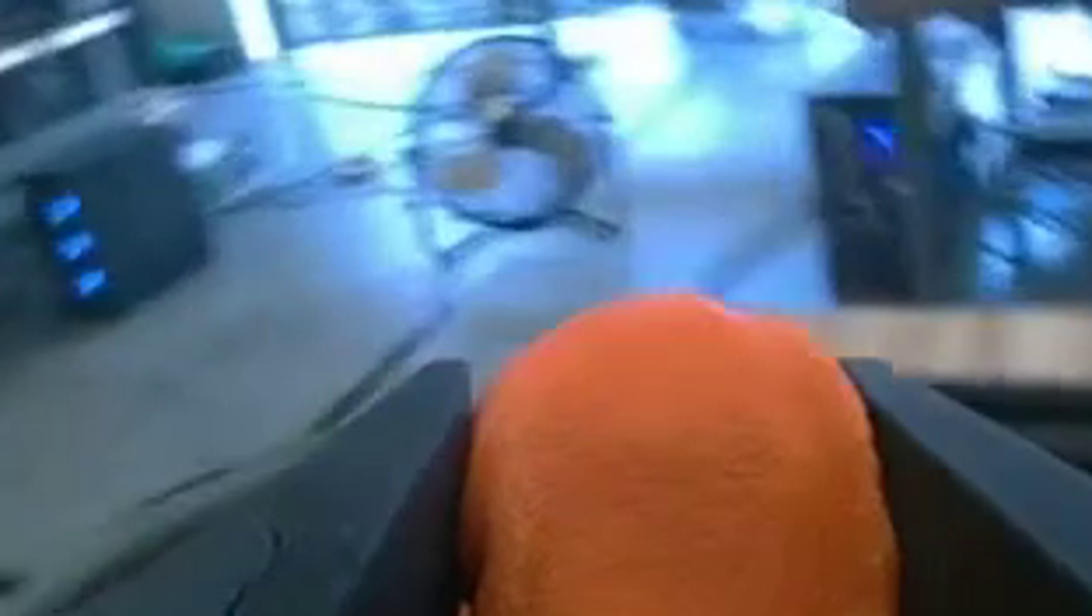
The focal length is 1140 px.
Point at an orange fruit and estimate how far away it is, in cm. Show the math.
Location: (670, 537)
Edges: (463, 563), (897, 563)
Size in pixels = 897 - 463 = 434 px
Actual size ≈ 3.4 cm
Distance = focal length · actual size / size in pixels = 1140 · 3.4 / 434 = 8.9 cm
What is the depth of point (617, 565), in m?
0.083
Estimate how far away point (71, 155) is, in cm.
349.2
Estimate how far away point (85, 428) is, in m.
2.837
